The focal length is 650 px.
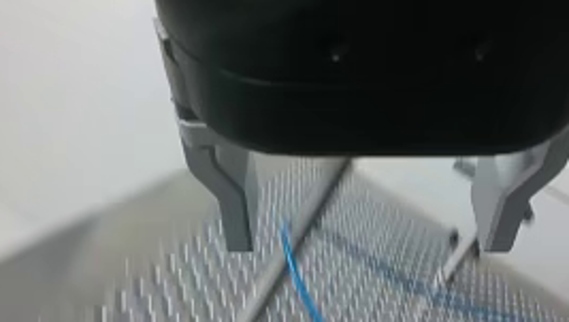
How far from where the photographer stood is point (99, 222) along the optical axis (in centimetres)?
42.9

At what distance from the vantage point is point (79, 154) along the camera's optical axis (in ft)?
4.782

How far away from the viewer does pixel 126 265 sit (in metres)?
0.403

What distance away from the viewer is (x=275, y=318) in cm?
42.9

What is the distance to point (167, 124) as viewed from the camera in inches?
54.10

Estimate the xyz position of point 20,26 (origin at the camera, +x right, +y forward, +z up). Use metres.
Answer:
(-0.559, 1.437, 0.283)

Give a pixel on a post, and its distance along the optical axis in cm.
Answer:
(273, 286), 32.6 cm

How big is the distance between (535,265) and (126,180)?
0.867m

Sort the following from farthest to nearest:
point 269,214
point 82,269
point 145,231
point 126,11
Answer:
point 126,11 → point 269,214 → point 145,231 → point 82,269

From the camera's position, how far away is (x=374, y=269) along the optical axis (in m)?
0.569

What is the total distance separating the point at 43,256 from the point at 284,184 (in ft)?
0.996

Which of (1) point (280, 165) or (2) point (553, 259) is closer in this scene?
(1) point (280, 165)

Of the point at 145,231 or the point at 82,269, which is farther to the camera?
the point at 145,231

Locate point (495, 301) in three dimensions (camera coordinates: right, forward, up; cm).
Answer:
(21.5, 64.4, -14.3)

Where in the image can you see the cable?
[320,318]

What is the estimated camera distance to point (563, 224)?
115.8cm

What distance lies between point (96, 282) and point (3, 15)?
123.4 centimetres

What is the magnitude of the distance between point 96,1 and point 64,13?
82 millimetres

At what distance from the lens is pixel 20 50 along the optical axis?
1.451 metres
